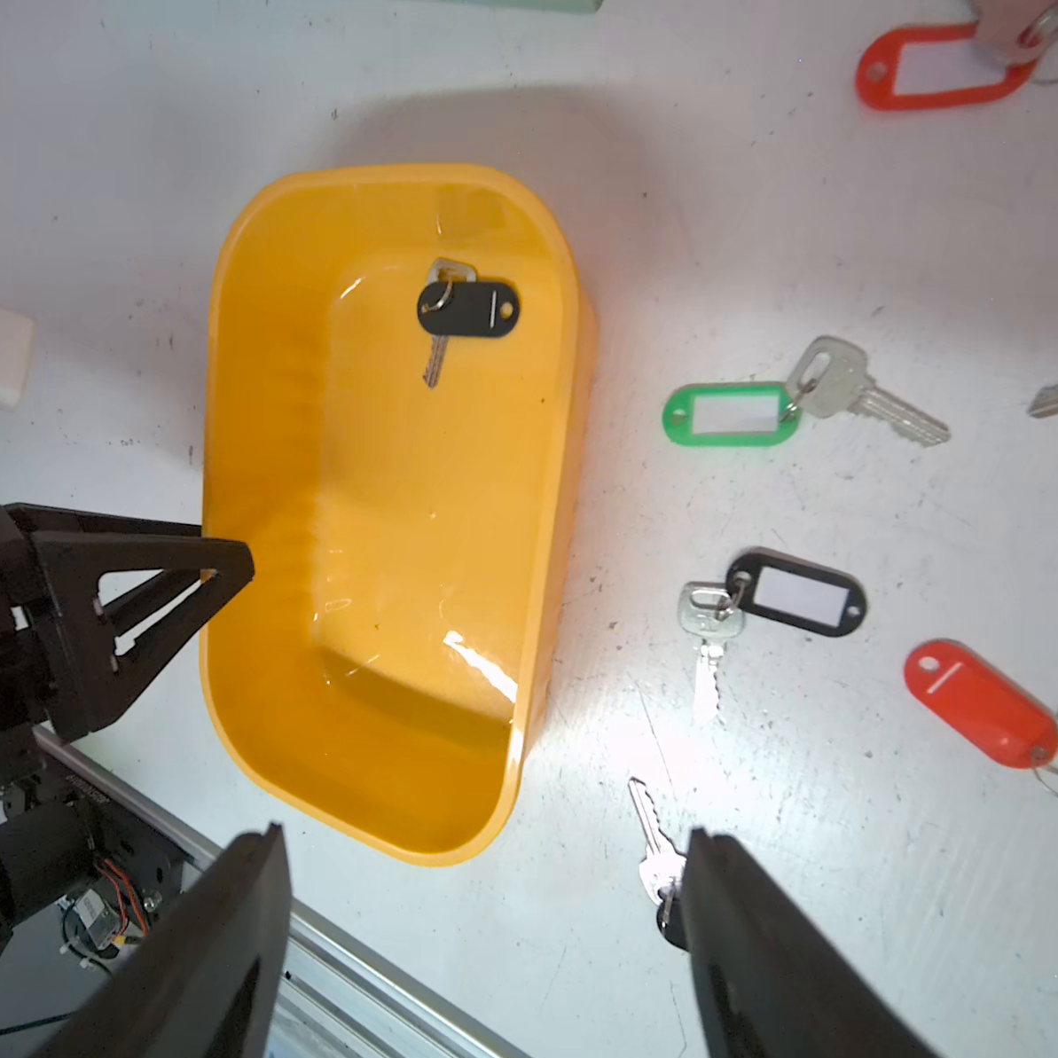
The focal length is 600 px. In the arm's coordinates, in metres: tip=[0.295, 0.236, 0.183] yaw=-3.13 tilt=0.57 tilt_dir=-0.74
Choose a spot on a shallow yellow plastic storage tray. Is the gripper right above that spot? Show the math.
Shallow yellow plastic storage tray: pixel (396, 497)
Spot straight below the gripper: (672, 626)
Error right in the image ≈ -0.136 m
Error up in the image ≈ 0.048 m
Image right, in the arm's axes = (cos(yaw), sin(yaw)) = (cos(-3.13), sin(-3.13)) = (-1.000, -0.012)
Image up, in the arm's axes = (-sin(yaw), cos(yaw)) = (0.012, -1.000)
Move = error right * image right + error up * image up = -0.136 * (-1.000, -0.012) + 0.048 * (0.012, -1.000) = (0.137, -0.046) m
Target = tip + move = (0.295, 0.236) + (0.137, -0.046) = (0.432, 0.190) m
Length of the move = sqrt(0.137^2 + (-0.046)^2) = 0.145 m
Lined up (within 0.02 m)? 0.145 >= 0.02, so no
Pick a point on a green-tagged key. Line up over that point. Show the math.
Green-tagged key: pixel (716, 415)
Spot straight below the gripper: (672, 626)
Error right in the image ≈ 0.015 m
Error up in the image ≈ 0.081 m
Image right, in the arm's axes = (cos(yaw), sin(yaw)) = (cos(-3.13), sin(-3.13)) = (-1.000, -0.012)
Image up, in the arm's axes = (-sin(yaw), cos(yaw)) = (0.012, -1.000)
Move = error right * image right + error up * image up = 0.015 * (-1.000, -0.012) + 0.081 * (0.012, -1.000) = (-0.014, -0.081) m
Target = tip + move = (0.295, 0.236) + (-0.014, -0.081) = (0.281, 0.155) m
Length of the move = sqrt((-0.014)^2 + (-0.081)^2) = 0.082 m
Lined up already (within 0.02 m)? 0.082 >= 0.02, so no
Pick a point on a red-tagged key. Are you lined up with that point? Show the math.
Red-tagged key: pixel (959, 685)
Spot straight below the gripper: (672, 626)
Error right in the image ≈ 0.099 m
Error up in the image ≈ -0.009 m
Image right, in the arm's axes = (cos(yaw), sin(yaw)) = (cos(-3.13), sin(-3.13)) = (-1.000, -0.012)
Image up, in the arm's axes = (-sin(yaw), cos(yaw)) = (0.012, -1.000)
Move = error right * image right + error up * image up = 0.099 * (-1.000, -0.012) + (-0.009) * (0.012, -1.000) = (-0.099, 0.008) m
Target = tip + move = (0.295, 0.236) + (-0.099, 0.008) = (0.196, 0.244) m
Length of the move = sqrt((-0.099)^2 + 0.008^2) = 0.099 m
Lined up (within 0.02 m)? 0.099 >= 0.02, so no
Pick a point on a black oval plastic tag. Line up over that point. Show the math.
Black oval plastic tag: pixel (781, 589)
Spot straight below the gripper: (672, 626)
Error right in the image ≈ 0.040 m
Error up in the image ≈ 0.019 m
Image right, in the arm's axes = (cos(yaw), sin(yaw)) = (cos(-3.13), sin(-3.13)) = (-1.000, -0.012)
Image up, in the arm's axes = (-sin(yaw), cos(yaw)) = (0.012, -1.000)
Move = error right * image right + error up * image up = 0.040 * (-1.000, -0.012) + 0.019 * (0.012, -1.000) = (-0.040, -0.019) m
Target = tip + move = (0.295, 0.236) + (-0.040, -0.019) = (0.255, 0.217) m
Length of the move = sqrt((-0.040)^2 + (-0.019)^2) = 0.044 m
Lined up already (within 0.02 m)? 0.044 >= 0.02, so no
